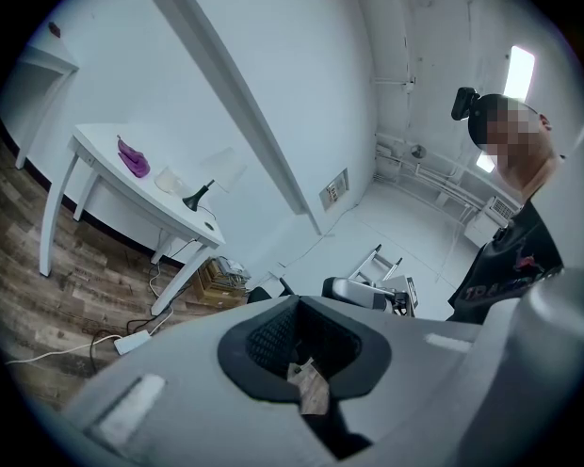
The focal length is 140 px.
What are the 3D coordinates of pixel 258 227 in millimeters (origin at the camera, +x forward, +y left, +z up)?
(1544, 368, 67)

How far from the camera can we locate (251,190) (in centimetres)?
124.3

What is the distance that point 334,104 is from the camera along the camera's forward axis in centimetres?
103.3

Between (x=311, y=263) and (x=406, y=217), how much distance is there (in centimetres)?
175.9

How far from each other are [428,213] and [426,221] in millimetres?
184

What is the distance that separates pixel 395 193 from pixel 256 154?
2469mm

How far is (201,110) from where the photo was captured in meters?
0.649

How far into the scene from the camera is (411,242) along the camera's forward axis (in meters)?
1.794

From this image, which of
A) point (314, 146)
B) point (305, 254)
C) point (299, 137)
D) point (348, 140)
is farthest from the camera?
point (305, 254)

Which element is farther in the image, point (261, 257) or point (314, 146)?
point (261, 257)

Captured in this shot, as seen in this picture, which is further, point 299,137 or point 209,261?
point 209,261

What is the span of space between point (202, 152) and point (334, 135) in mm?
1249

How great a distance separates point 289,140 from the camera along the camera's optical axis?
102.5 centimetres

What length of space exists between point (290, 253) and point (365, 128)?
6.786ft

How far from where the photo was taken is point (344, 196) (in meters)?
2.064

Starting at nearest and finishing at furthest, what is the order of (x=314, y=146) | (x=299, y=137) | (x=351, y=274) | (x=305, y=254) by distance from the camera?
(x=299, y=137), (x=314, y=146), (x=351, y=274), (x=305, y=254)

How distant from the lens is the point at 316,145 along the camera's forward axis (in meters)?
1.211

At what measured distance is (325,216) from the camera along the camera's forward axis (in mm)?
2011

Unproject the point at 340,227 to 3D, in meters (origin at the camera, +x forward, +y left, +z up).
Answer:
(2.300, -0.810, 0.100)

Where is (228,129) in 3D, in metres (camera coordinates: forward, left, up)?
(0.830, 0.462, 0.741)

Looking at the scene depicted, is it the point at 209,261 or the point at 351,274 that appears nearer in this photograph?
the point at 209,261

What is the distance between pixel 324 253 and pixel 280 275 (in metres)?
0.762

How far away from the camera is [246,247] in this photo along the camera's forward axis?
5.204 feet
